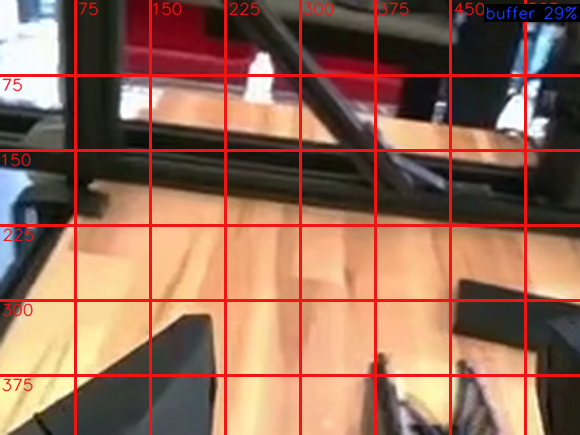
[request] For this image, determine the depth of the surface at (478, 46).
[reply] Maybe 0.955 m.
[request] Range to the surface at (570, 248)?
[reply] Around 0.598 m.
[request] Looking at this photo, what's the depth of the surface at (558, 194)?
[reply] Estimated at 0.615 m.
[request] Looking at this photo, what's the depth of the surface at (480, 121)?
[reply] Roughly 0.994 m from the viewpoint.
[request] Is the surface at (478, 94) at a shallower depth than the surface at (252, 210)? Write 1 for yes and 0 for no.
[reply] 0
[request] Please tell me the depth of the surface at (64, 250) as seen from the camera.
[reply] It's roughly 0.524 m from the lens.
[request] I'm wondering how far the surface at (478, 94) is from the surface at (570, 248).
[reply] Estimated: 0.418 m.
